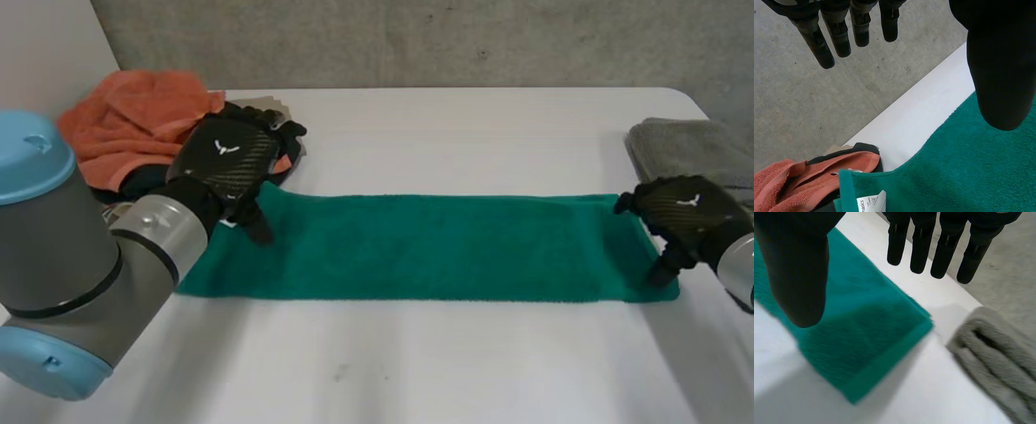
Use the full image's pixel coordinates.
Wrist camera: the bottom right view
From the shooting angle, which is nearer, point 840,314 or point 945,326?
point 840,314

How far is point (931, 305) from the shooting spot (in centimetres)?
34.3

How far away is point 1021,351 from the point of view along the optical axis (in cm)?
20.6

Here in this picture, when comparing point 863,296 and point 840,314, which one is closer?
point 840,314

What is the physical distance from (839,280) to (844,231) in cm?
18.8

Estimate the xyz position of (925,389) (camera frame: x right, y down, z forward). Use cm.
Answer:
(3.4, 7.9, 18.7)

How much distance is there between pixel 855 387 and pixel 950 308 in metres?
0.302

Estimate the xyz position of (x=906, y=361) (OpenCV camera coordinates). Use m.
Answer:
(0.015, 0.052, 0.200)

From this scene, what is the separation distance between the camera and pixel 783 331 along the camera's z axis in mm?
147

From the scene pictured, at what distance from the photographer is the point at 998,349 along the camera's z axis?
0.724 ft

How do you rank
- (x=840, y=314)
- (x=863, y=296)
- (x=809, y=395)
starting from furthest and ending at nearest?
1. (x=863, y=296)
2. (x=840, y=314)
3. (x=809, y=395)

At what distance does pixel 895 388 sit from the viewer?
16.9 centimetres

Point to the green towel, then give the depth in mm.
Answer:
[860, 336], 186 mm

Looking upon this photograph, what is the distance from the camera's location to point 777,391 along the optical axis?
0.117 meters

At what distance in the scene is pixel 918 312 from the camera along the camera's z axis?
11.02 inches

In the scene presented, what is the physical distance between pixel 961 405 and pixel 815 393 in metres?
0.161

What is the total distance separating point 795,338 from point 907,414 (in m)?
0.119

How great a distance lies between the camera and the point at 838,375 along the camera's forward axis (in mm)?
146
